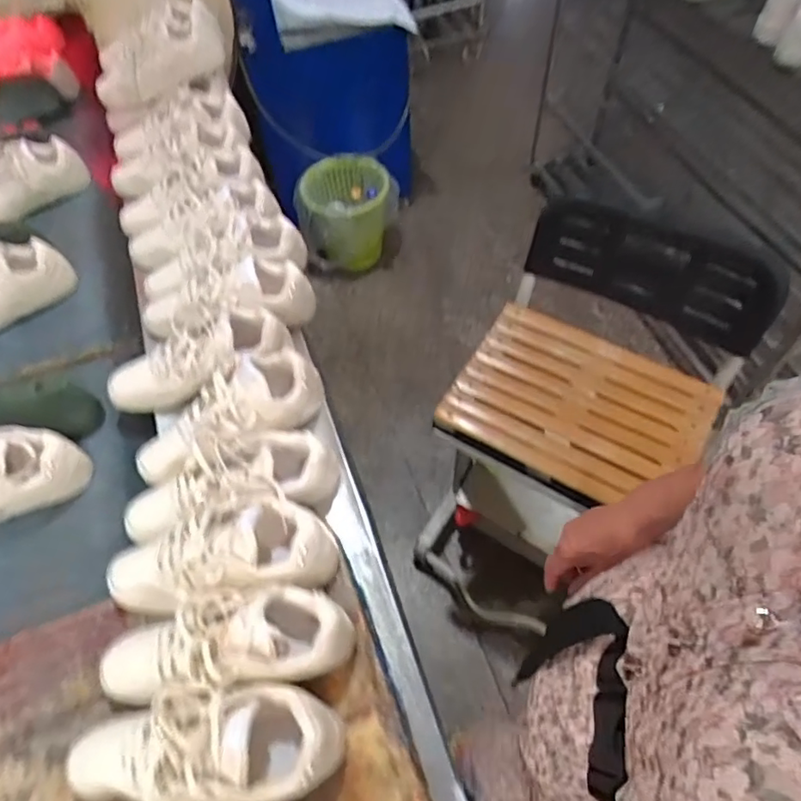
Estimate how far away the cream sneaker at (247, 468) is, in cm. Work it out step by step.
Opposite edges: (126, 507), (339, 470)
True size across the view ≈ 26.6 cm
Size in pixels = sqrt((339 - 126)^2 + (507 - 470)^2) = 216 px
Focal length ≈ 580 px
Depth = focal length * true size / size in pixels = 580 * 26.6 / 216 = 71.4 cm
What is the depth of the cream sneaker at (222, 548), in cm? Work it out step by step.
Opposite edges: (105, 575), (332, 533)
True size across the view ≈ 25.6 cm
Size in pixels = sqrt((332 - 105)^2 + (575 - 533)^2) = 231 px
Depth = focal length * true size / size in pixels = 580 * 25.6 / 231 = 64.3 cm
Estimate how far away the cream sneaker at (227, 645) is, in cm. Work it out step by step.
Opposite edges: (99, 664), (354, 626)
True size across the view ≈ 26.7 cm
Size in pixels = sqrt((354 - 99)^2 + (664 - 626)^2) = 258 px
Depth = focal length * true size / size in pixels = 580 * 26.7 / 258 = 60.0 cm
